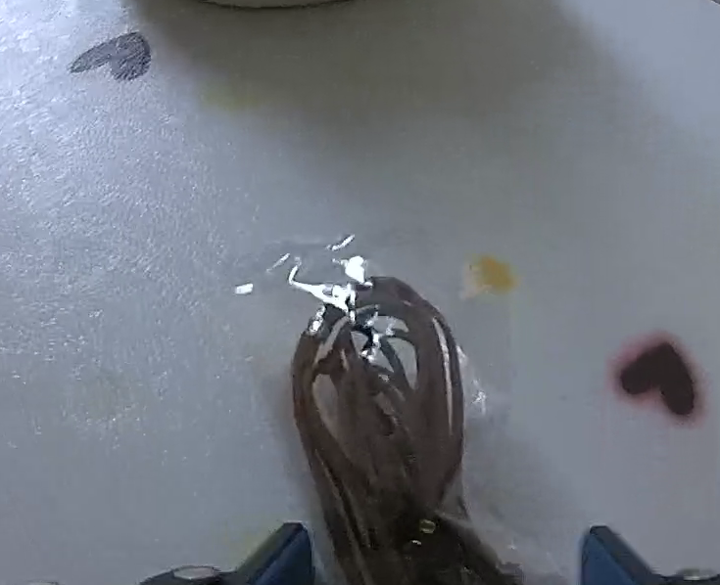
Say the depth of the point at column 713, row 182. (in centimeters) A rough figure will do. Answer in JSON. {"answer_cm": 27}
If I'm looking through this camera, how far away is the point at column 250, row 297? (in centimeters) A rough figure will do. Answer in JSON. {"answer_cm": 20}
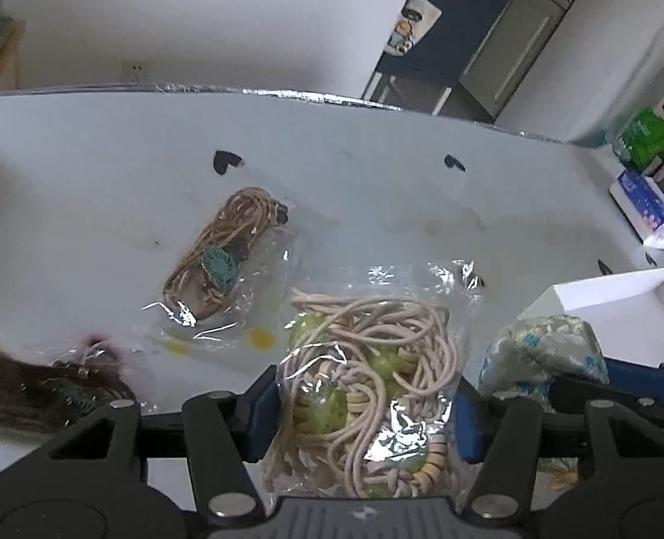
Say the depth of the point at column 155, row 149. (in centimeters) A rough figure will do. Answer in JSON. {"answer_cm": 34}
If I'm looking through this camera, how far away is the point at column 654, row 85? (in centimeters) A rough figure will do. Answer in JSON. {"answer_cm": 162}
